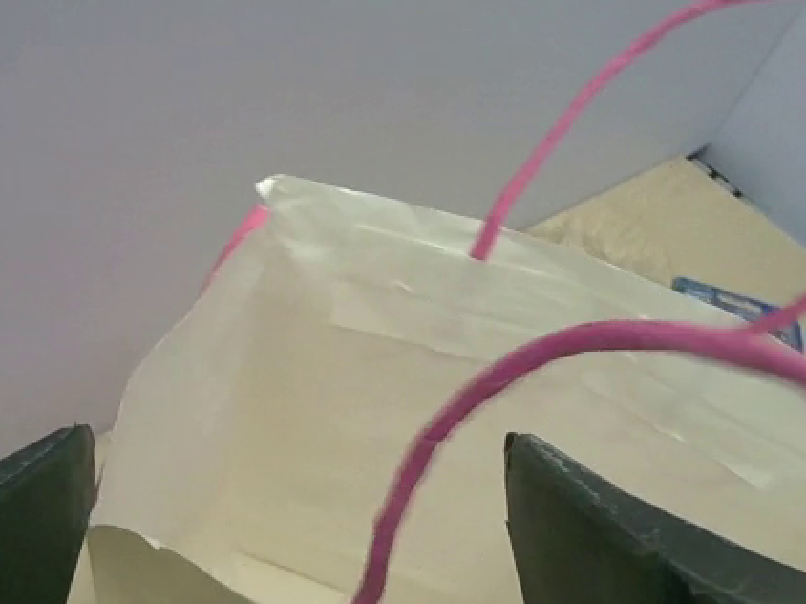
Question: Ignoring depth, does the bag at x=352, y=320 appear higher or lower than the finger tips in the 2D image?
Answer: The bag at x=352, y=320 is higher in the 2D image.

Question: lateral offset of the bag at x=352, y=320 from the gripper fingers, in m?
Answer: Close to 0.014 m right.

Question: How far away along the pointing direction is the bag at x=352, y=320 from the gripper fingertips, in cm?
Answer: Around 8.7 cm forward.

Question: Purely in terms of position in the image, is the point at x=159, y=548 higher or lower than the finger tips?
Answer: In the image, the point at x=159, y=548 appears lower than the finger tips.

